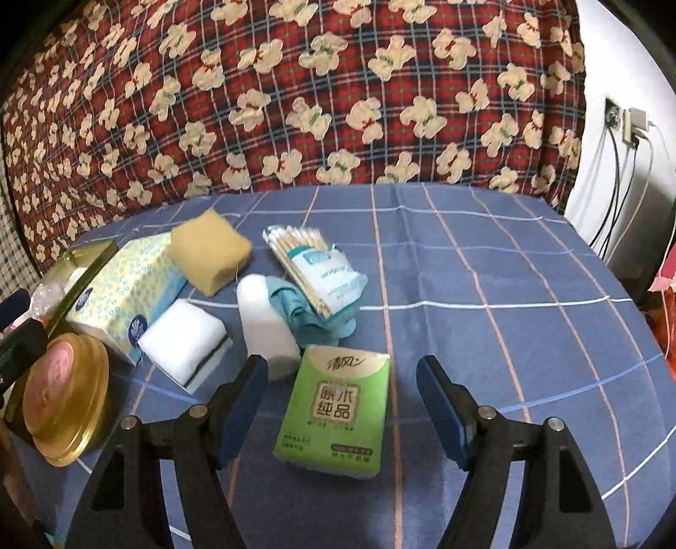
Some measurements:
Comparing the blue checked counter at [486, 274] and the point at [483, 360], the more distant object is the blue checked counter at [486, 274].
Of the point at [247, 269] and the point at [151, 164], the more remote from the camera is the point at [151, 164].
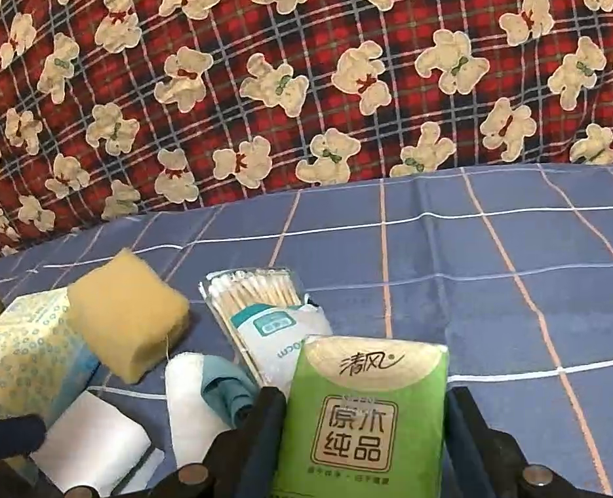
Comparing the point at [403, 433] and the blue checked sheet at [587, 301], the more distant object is the blue checked sheet at [587, 301].
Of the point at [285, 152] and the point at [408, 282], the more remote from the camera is the point at [285, 152].
